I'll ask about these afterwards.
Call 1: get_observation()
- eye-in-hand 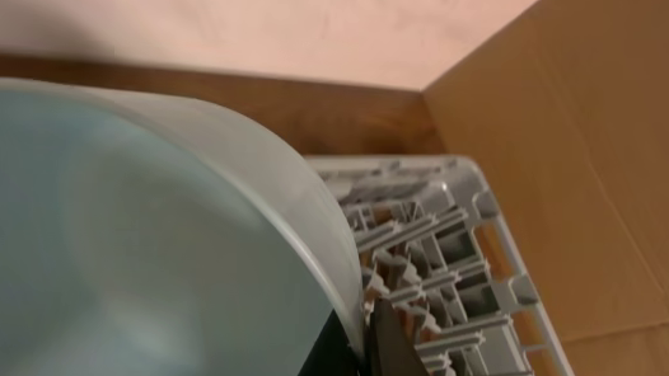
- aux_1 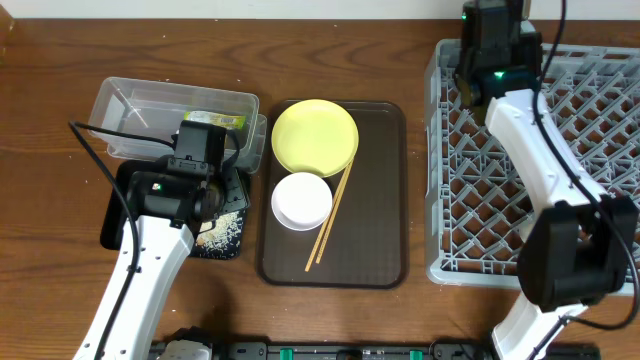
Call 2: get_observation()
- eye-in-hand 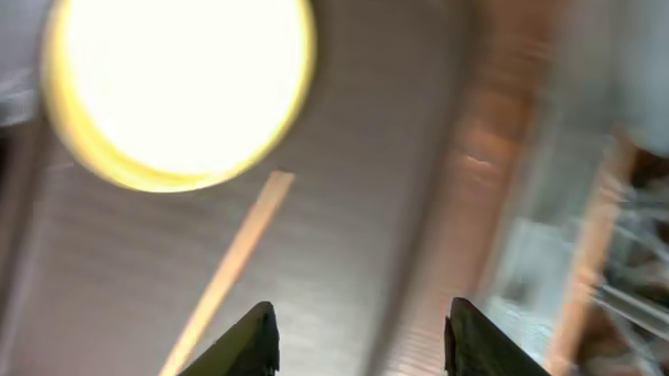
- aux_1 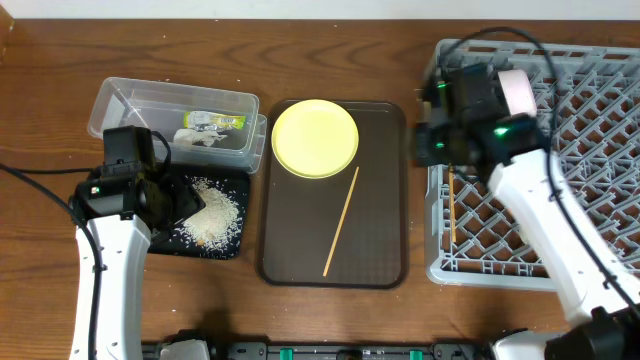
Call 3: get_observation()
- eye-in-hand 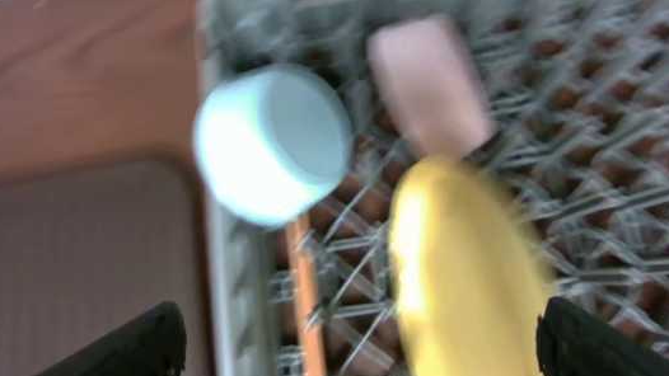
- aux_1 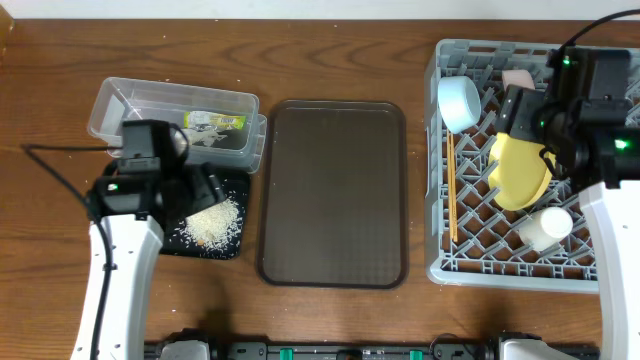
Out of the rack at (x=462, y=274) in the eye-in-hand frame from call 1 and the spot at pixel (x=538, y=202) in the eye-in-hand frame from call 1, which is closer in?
the rack at (x=462, y=274) in the eye-in-hand frame from call 1

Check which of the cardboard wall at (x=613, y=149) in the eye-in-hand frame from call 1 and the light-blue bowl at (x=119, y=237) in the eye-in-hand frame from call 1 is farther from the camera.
the cardboard wall

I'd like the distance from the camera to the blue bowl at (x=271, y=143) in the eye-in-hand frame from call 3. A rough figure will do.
27 cm

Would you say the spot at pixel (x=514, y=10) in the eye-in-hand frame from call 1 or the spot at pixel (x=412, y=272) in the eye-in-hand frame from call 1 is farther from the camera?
the spot at pixel (x=514, y=10) in the eye-in-hand frame from call 1

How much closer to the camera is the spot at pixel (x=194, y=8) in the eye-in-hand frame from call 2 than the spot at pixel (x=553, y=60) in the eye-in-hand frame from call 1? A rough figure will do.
20 cm

